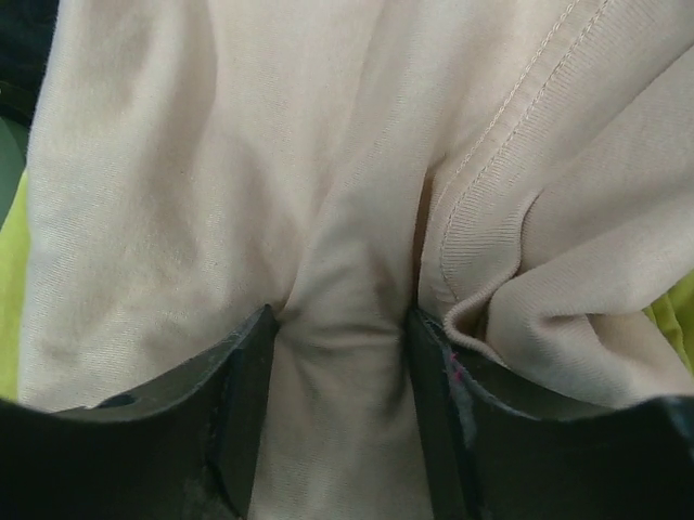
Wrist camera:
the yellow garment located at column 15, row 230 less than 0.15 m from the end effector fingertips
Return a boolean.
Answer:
true
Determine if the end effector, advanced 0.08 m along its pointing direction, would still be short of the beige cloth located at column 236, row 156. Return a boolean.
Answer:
false
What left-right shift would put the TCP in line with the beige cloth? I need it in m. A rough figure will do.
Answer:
left 0.03
